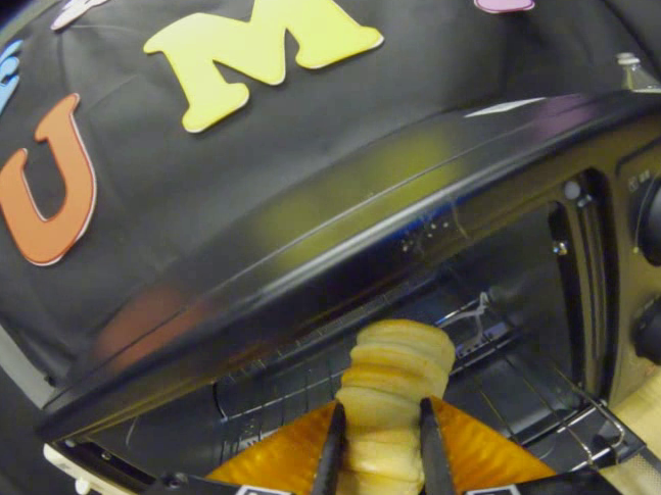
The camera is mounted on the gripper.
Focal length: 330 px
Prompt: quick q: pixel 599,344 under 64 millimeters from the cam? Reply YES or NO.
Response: NO

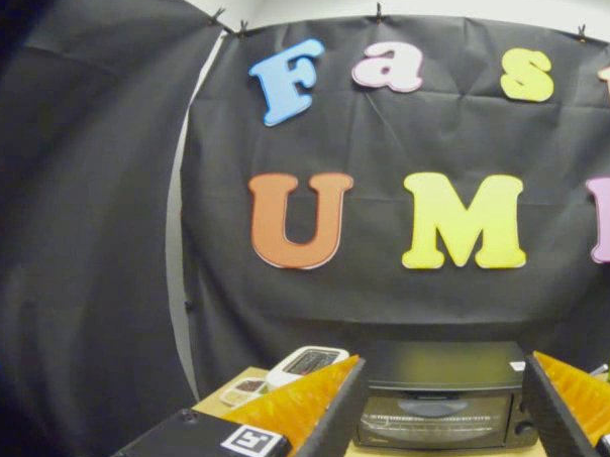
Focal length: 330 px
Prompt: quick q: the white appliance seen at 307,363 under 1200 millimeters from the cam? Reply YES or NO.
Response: YES

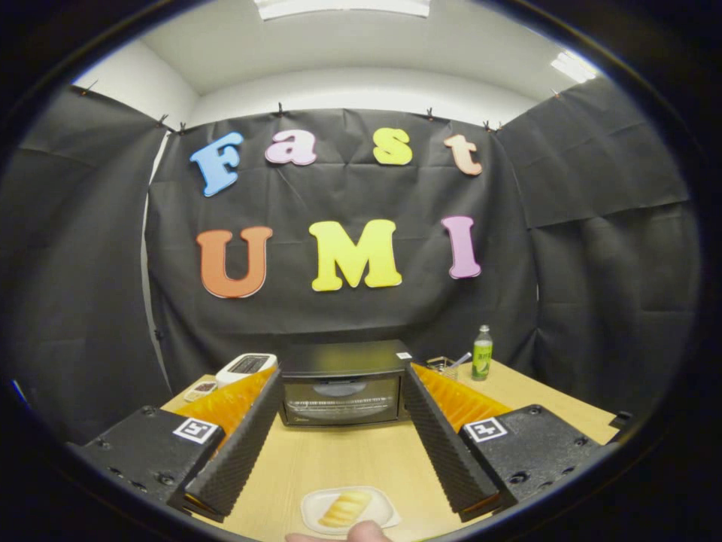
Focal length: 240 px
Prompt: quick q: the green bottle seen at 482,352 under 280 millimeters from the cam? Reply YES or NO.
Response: NO

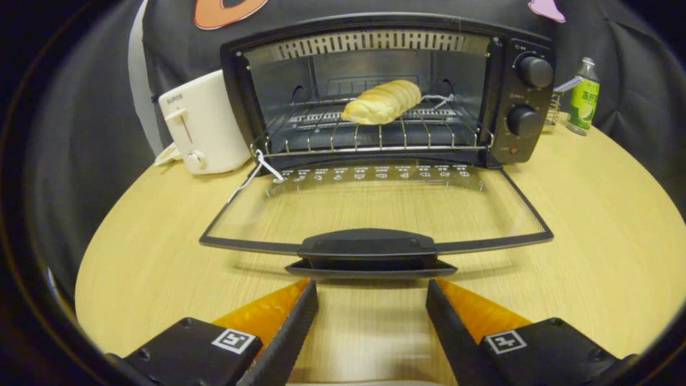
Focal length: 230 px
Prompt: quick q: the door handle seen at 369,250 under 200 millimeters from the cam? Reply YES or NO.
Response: YES

